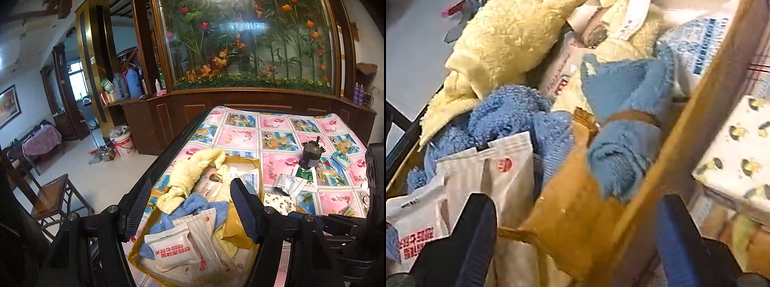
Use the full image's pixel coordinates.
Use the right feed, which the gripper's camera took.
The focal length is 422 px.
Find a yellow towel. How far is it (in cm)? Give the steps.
Pixel: (513, 23)
Edge pixels: (489, 0), (538, 65)
Size in pixels = √((538 − 489)² + (65 − 0)²) = 81 px
Physical size ≈ 5.8 cm
Distance from the camera = focal length × physical size / size in pixels = 422 × 5.8 / 81 = 30.2 cm
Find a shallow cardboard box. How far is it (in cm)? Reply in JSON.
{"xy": [745, 6], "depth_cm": 21.9}
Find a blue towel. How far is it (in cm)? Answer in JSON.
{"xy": [629, 105], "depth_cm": 18.9}
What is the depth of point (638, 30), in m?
0.24
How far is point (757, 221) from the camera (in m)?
0.18
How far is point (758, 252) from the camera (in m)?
0.17
